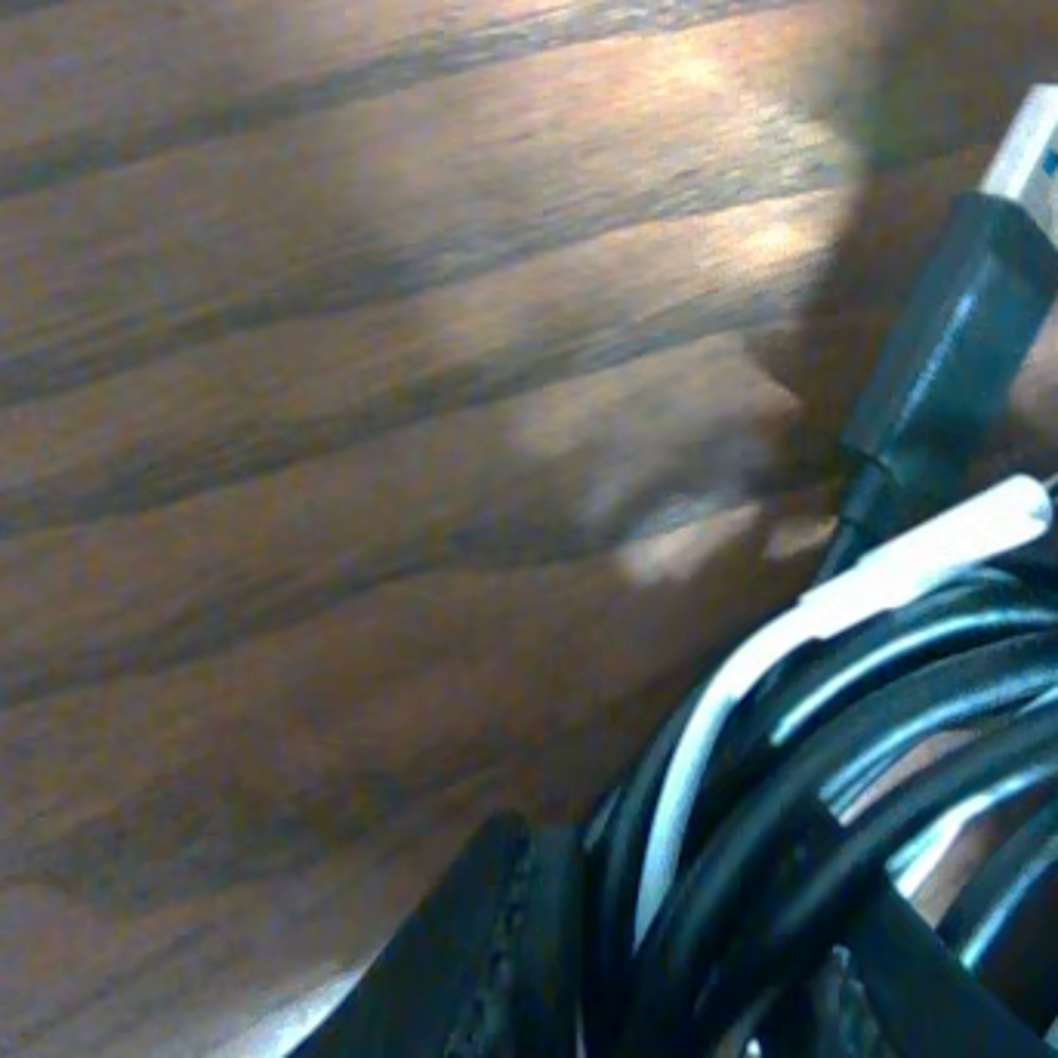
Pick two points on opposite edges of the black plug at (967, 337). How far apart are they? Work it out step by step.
True size: about 1.4 cm
Endpoints: (904, 306), (1019, 364)
Size in the image = sqrt((1019 - 904)^2 + (364 - 306)^2) = 129 px
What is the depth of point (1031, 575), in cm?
9.8
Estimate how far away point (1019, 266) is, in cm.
10.0
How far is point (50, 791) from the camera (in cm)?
8.3
